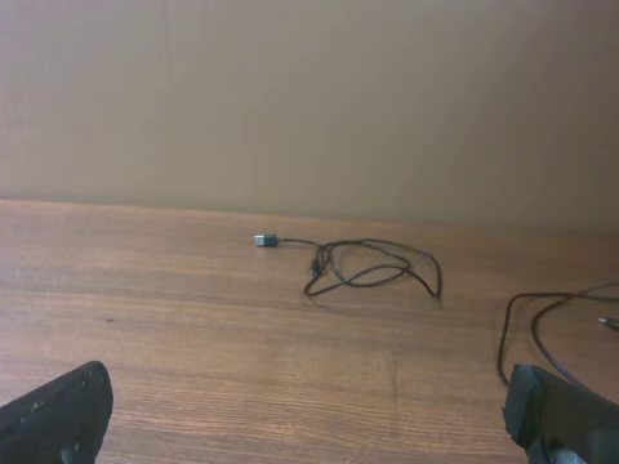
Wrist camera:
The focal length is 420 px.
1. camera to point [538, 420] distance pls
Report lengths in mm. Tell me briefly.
Point [538, 420] lies at roughly 85 mm from the camera.
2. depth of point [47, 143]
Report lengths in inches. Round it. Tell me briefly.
Seen from the camera, point [47, 143] lies at a depth of 25 in.
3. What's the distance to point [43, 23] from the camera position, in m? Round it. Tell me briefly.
The distance from the camera to point [43, 23] is 0.55 m.
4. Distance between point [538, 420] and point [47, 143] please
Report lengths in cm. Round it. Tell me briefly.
The vector from point [538, 420] to point [47, 143] has a length of 71 cm.
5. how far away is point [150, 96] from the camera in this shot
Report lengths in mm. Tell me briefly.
The estimated depth of point [150, 96] from the camera is 584 mm.
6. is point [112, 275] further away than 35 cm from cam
yes
